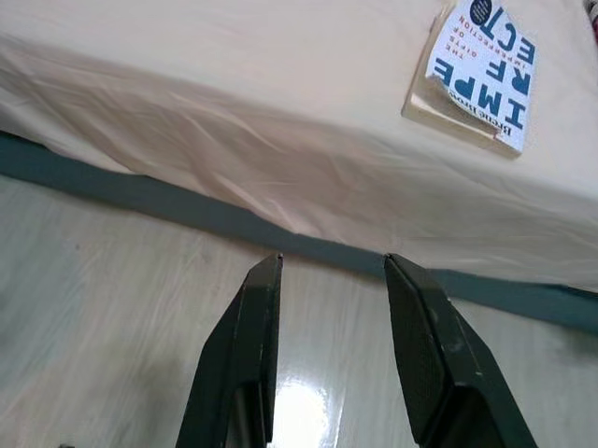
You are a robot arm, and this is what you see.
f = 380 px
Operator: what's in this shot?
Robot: An open black gripper over a pale, shiny floor, facing a bed-like surface with a pale cover and a dark lower edge, with a paperback book lying on top.
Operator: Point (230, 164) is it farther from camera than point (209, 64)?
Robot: Yes.
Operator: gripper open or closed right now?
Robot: It's open.
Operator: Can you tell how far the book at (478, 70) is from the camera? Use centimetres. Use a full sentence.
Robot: The camera sees the book at (478, 70) at a depth of 46.4 cm.
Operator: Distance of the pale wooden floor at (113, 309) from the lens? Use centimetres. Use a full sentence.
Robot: The camera is separated from the pale wooden floor at (113, 309) by 70.6 cm.
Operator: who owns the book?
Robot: Can't tell from the photo who it belongs to.
